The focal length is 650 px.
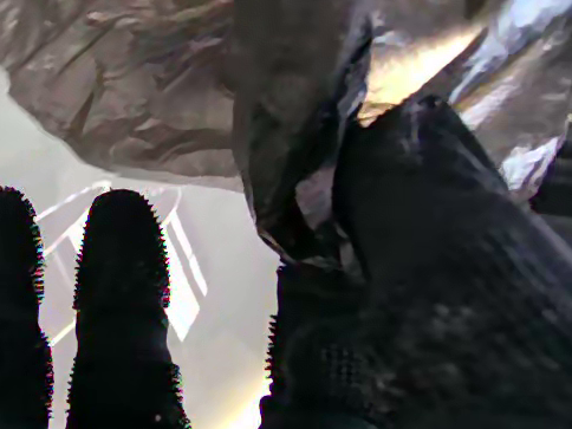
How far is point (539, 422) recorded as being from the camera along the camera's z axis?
2.37 inches

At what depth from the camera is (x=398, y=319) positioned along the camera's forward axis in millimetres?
70

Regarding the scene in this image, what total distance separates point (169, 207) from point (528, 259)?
0.718 meters

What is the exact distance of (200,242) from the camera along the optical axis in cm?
81.7

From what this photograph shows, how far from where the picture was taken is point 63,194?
0.648 m

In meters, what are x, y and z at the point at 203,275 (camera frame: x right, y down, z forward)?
(-0.105, 0.077, 0.825)

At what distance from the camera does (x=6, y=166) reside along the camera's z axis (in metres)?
0.595

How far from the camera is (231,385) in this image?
2.868 ft

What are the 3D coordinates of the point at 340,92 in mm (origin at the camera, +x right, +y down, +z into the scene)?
(7, -17, 91)

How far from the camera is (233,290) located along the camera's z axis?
875 millimetres

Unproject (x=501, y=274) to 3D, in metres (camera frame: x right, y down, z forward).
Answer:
(0.019, 0.005, 0.069)

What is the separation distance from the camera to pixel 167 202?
2.517 ft

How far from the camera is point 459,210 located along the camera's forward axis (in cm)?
7.6
